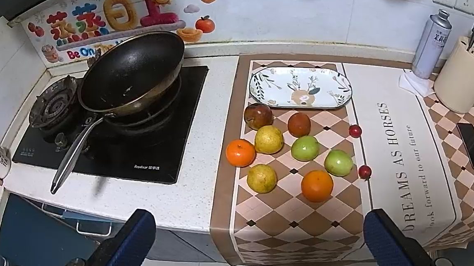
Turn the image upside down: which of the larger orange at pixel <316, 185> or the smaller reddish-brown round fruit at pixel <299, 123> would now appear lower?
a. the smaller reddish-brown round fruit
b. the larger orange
a
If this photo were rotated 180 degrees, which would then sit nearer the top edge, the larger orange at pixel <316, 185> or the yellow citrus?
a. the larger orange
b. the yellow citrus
a
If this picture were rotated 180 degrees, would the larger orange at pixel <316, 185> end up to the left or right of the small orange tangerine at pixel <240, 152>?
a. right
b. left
b
